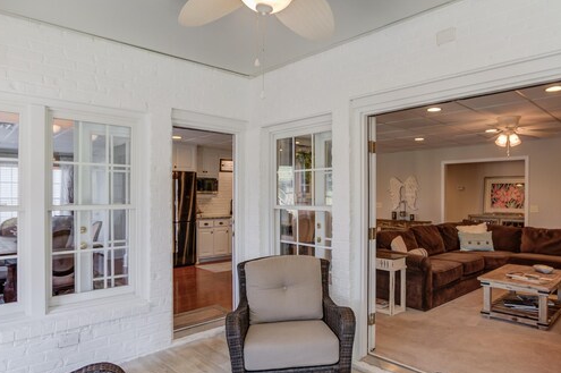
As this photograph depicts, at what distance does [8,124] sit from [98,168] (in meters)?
0.65

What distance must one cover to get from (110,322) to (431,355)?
2726 mm

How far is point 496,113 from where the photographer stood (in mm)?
4714

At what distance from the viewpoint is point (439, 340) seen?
3.40 meters

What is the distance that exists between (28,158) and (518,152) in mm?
7602

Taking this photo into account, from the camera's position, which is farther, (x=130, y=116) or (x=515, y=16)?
(x=130, y=116)

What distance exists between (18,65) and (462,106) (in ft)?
14.0

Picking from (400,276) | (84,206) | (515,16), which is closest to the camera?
(515,16)

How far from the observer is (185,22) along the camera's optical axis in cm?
215

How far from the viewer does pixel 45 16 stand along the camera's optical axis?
2872mm

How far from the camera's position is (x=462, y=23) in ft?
7.97

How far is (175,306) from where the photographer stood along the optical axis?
184 inches

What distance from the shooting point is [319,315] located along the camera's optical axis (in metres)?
2.68

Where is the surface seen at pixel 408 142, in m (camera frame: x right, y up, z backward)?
(2.50, 0.85, -7.15)

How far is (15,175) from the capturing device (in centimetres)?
294

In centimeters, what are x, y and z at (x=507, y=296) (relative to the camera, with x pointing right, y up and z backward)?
(282, -137, -437)

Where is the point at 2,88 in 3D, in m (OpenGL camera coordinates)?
(-1.92, 0.67, -2.83)

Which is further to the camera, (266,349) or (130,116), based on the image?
(130,116)

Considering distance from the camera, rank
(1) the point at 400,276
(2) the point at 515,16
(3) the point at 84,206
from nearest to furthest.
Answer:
(2) the point at 515,16, (3) the point at 84,206, (1) the point at 400,276

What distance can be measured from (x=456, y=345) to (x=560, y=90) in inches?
107

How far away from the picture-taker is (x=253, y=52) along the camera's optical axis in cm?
345

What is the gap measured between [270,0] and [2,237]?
2.60 metres

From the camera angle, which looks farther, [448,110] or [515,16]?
[448,110]
